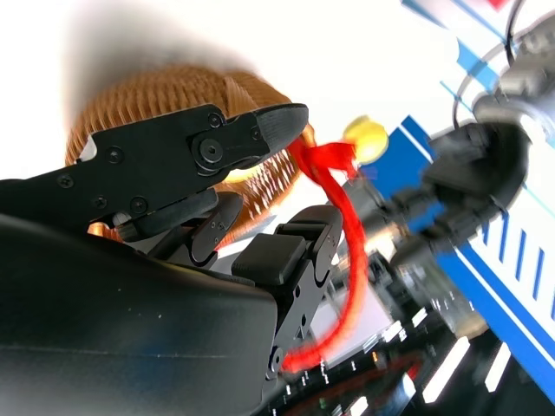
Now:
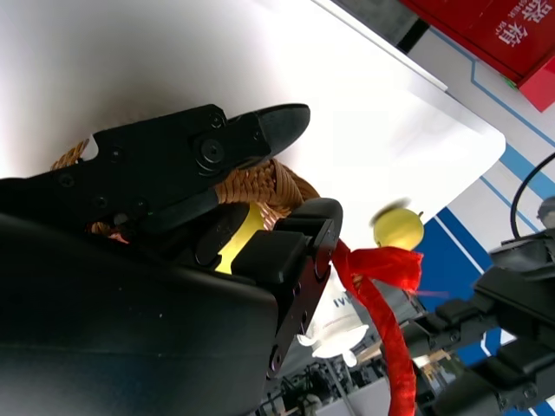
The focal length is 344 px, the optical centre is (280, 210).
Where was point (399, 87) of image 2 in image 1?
out of view
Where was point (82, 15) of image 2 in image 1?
out of view
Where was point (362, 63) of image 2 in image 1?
out of view
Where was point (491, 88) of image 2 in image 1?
out of view
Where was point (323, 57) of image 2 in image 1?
out of view
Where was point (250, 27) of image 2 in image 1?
out of view
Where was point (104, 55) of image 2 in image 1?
out of view
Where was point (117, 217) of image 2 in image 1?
on the gripper
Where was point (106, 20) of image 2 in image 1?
out of view
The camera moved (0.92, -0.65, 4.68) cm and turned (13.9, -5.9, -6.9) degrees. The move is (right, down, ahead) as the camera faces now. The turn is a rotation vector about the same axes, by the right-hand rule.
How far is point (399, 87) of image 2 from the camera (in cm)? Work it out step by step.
Same point in image 1: out of view, so can't triangulate
Depth by eye ~ 27.4 cm
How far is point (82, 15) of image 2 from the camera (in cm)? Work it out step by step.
Same point in image 1: out of view, so can't triangulate
Depth by eye ~ 15.0 cm
